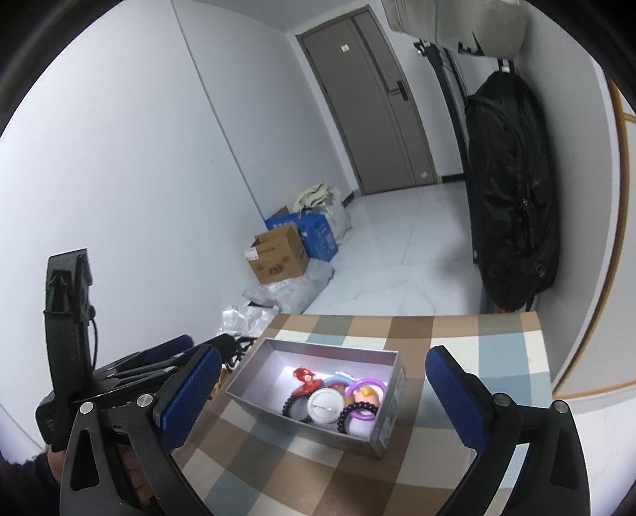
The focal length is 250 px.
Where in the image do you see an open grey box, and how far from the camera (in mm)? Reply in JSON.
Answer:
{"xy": [302, 431], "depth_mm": 208}

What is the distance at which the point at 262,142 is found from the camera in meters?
1.425

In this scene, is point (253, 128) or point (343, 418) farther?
point (253, 128)

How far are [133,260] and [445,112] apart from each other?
2.496 metres

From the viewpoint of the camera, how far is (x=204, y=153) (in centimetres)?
105.2

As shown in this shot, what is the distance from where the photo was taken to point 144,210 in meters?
0.808

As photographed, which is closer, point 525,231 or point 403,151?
point 525,231

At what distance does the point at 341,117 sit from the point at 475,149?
86.91 inches

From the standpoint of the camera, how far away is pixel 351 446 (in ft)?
0.592

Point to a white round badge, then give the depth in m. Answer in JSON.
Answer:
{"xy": [323, 406], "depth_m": 0.245}

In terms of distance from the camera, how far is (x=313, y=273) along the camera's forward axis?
4.125 feet

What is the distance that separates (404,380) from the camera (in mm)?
257

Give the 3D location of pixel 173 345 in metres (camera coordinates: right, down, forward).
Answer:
(-0.153, 0.071, 0.206)

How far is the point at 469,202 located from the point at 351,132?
1.806 metres

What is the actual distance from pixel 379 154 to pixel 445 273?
66.14 inches

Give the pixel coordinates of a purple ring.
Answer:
(355, 384)

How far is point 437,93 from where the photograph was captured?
5.133 feet

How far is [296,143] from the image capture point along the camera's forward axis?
5.693ft

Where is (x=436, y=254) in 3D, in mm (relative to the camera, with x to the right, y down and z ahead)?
(582, -113, 1182)

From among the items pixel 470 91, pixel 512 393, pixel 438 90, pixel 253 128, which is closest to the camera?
pixel 512 393
